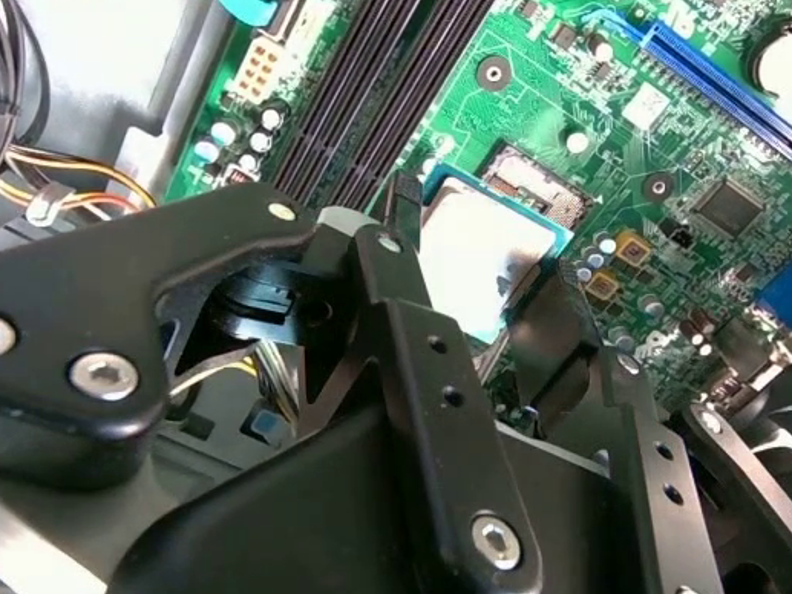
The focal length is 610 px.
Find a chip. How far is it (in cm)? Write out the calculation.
Position in the image: (728, 207)
Endpoints: (714, 226), (744, 191)
Size in pixels = √((744 − 714)² + (226 − 191)²) = 46 px
True size ≈ 1.6 cm
Distance = focal length × true size / size in pixels = 610 × 1.6 / 46 = 21.2 cm
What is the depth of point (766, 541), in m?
0.100
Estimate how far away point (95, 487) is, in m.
0.062
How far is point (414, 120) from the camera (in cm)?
20.8
